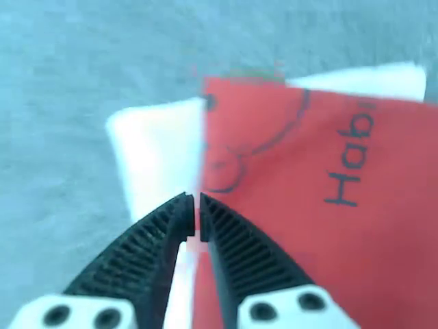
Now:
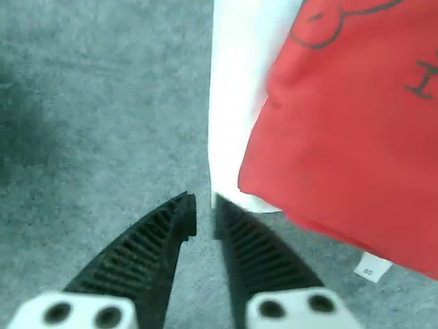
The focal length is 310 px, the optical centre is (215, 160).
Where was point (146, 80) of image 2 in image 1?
[77, 255]
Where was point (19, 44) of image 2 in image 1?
out of view
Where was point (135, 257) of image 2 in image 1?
on the gripper
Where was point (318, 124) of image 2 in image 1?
hidden
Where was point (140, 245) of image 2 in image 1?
on the gripper
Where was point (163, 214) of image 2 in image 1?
on the gripper
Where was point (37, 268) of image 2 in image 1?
out of view
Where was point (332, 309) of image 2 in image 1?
on the gripper
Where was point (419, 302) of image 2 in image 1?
out of view
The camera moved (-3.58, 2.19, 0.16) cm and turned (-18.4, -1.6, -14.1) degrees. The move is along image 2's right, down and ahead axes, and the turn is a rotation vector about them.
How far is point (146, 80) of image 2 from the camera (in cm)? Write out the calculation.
Same point in image 1: (77, 255)
Lens distortion: small
Corrected for the turn = (77, 255) rotated by (18.4, 1.6, 14.1) degrees = (85, 120)
Shift in x = 85 − 146 = -61 px
Pixels from centre = 85 − 215 = -130 px
Depth = (focal length × move right − pixels from centre × move ahead) ÷ shift = (310 × (-3.58) − (-130) × 0.16) ÷ (-61) = (-1109.8 − (-20.8)) ÷ (-61) = -1089 ÷ (-61) = 17.9 cm
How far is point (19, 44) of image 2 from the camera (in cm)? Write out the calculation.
Same point in image 1: out of view, so can't triangulate
Depth ≈ 17.0 cm
